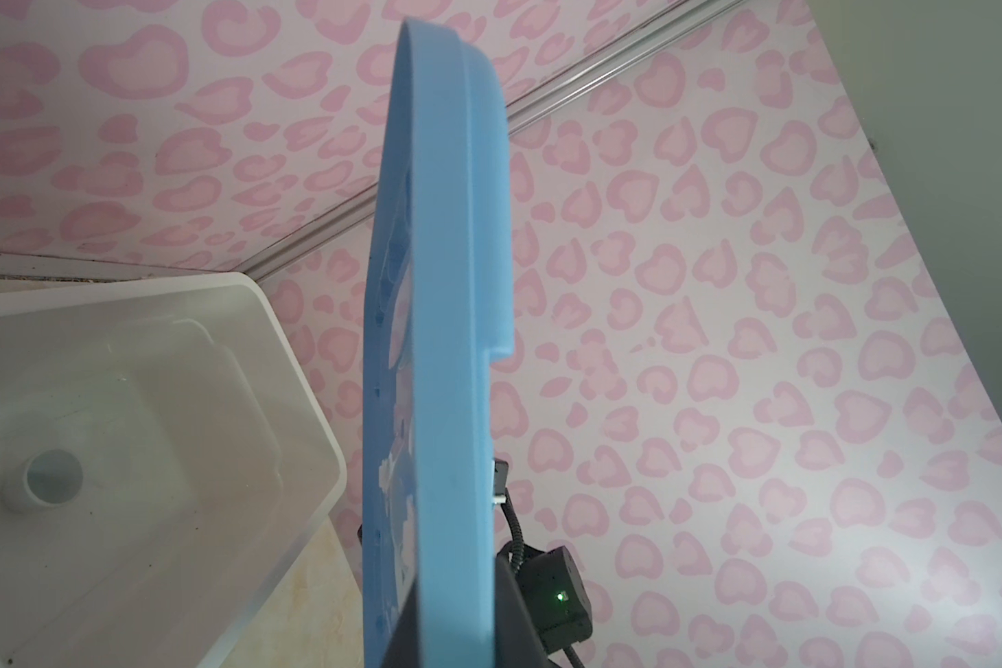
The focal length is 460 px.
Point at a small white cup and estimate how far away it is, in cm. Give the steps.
Location: (44, 482)
Edges: (35, 455), (49, 508)
Apparent span = √((49 - 35)² + (508 - 455)²) = 55 px
Real span ≈ 4.0 cm
Distance from the camera = focal length × real span / apparent span = 460 × 4.0 / 55 = 33.5 cm
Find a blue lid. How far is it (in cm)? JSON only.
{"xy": [438, 318], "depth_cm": 7.1}
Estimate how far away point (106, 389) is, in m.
0.468
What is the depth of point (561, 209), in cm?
71.3
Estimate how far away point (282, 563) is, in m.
0.362
